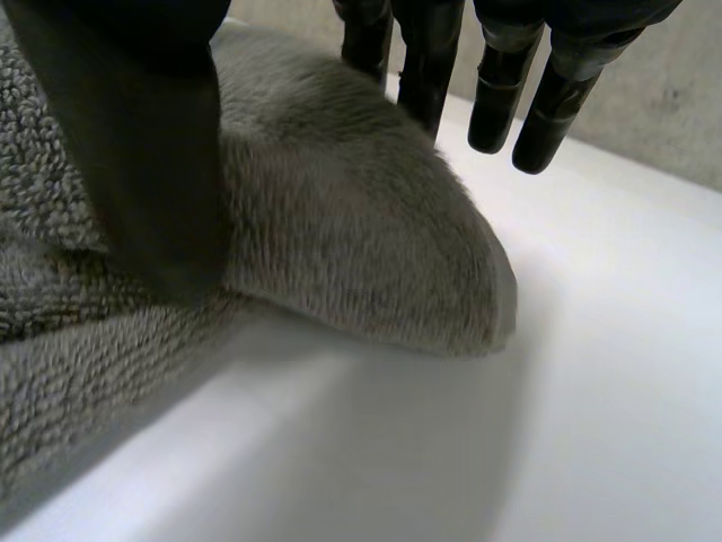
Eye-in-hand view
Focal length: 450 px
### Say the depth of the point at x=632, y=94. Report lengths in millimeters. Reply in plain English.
The point at x=632, y=94 sits about 495 mm away.

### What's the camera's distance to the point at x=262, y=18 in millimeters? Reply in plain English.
The point at x=262, y=18 sits about 767 mm away.

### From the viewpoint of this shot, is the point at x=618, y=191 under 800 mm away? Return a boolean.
True

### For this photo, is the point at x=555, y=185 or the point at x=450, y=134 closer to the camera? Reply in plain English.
The point at x=555, y=185 is closer to the camera.

